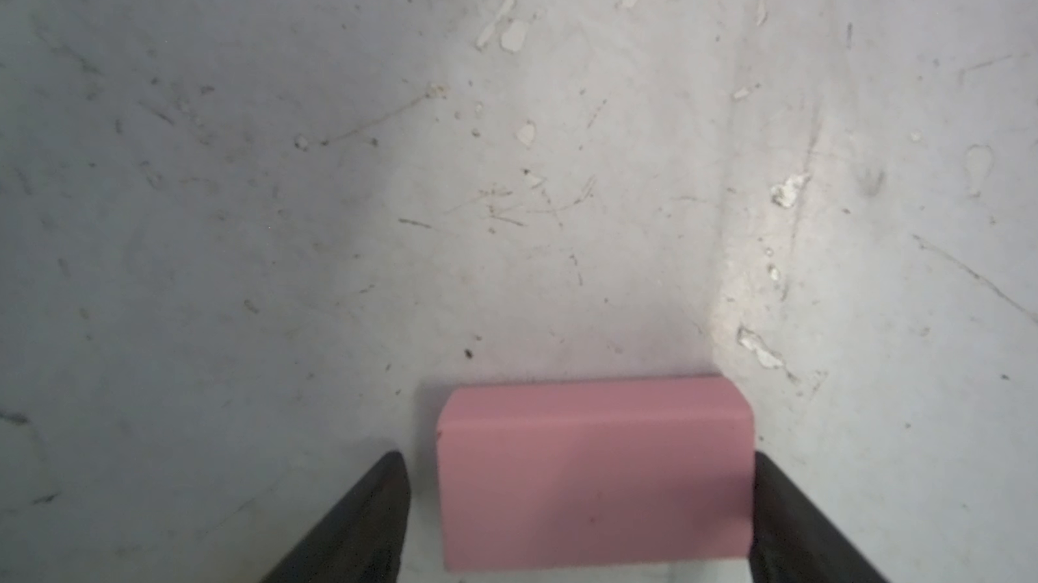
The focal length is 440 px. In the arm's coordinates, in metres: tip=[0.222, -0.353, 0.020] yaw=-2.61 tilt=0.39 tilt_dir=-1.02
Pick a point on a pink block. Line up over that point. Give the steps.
Pink block: at (608, 471)
Spot straight below the gripper: (574, 482)
Offset right in the image ≈ 0.007 m
Offset up in the image ≈ 0.008 m
Image right, in the arm's axes = (cos(yaw), sin(yaw)) = (cos(-2.61), sin(-2.61)) = (-0.862, -0.507)
Image up, in the arm's axes = (-sin(yaw), cos(yaw)) = (0.507, -0.862)
Move = offset right × image right + offset up × image up = 0.007 × (-0.862, -0.507) + 0.008 × (0.507, -0.862) = (-0.002, -0.010) m
Goal = tip + move = (0.222, -0.353) + (-0.002, -0.010) = (0.220, -0.363) m
Length of the move = √((-0.002)² + (-0.010)²) = 0.010 m
Lined up to begin with (within 0.02 m)? 0.010 < 0.02, so yes
